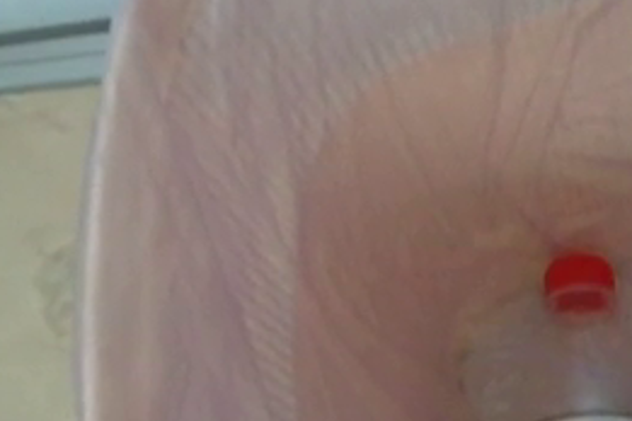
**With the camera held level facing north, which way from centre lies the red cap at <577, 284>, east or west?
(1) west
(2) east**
(2) east

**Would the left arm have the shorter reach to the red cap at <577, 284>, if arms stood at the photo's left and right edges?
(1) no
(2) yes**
(1) no

